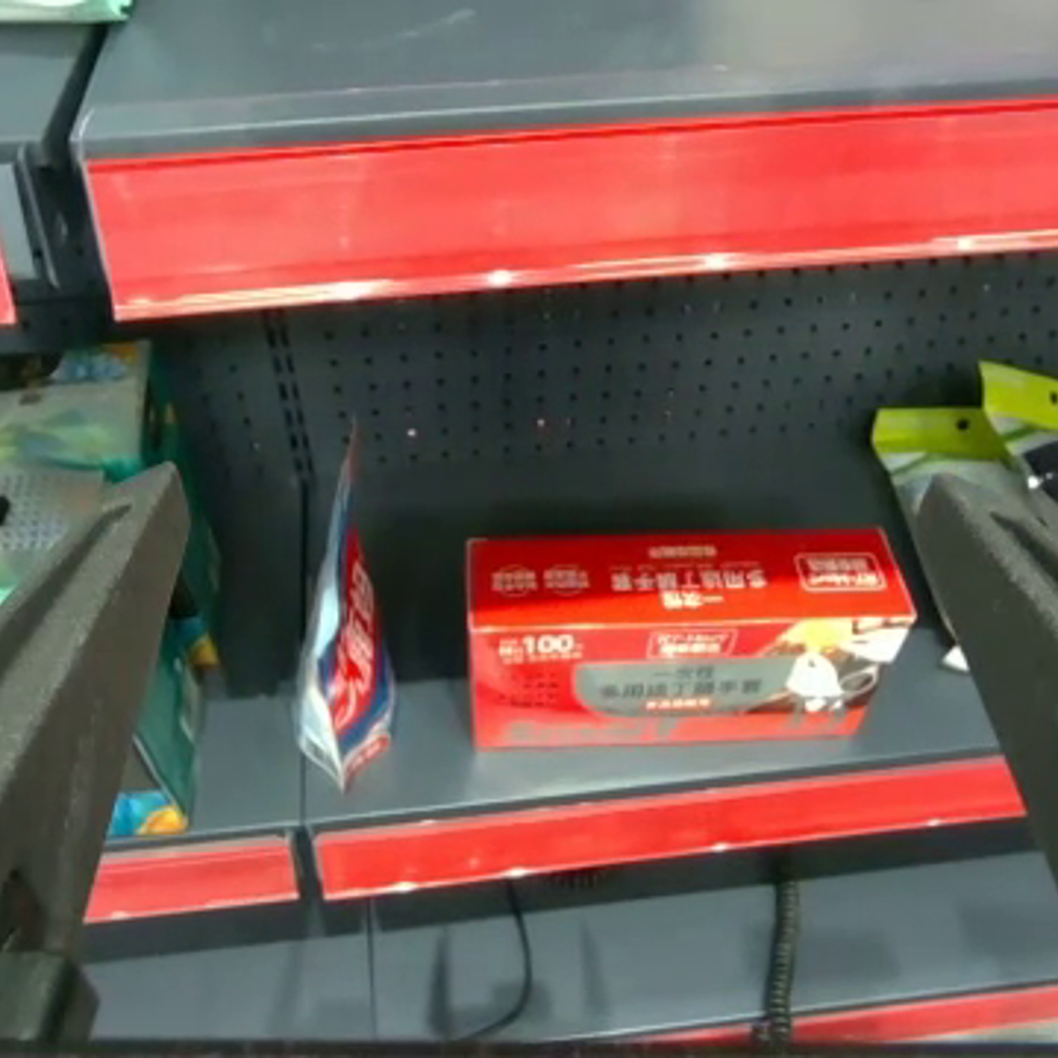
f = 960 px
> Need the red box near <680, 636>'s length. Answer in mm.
235 mm.
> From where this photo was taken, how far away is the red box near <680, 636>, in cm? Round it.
51 cm.
